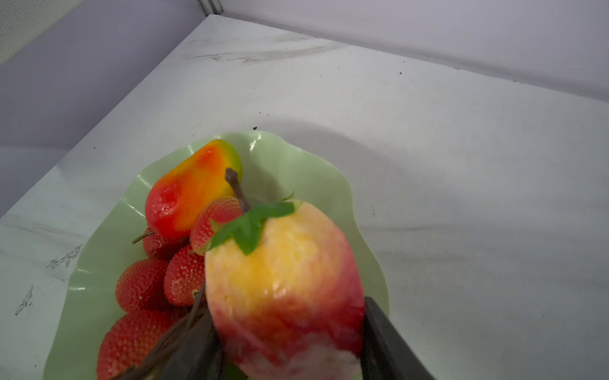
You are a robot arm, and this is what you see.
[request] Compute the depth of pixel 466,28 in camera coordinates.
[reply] 24.4 cm
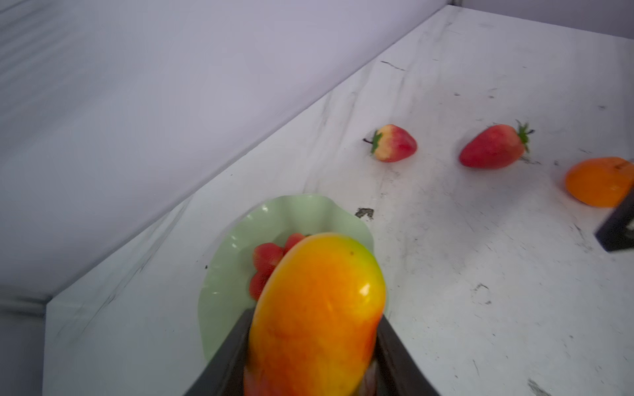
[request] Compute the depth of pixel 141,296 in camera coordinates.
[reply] 36.9 cm
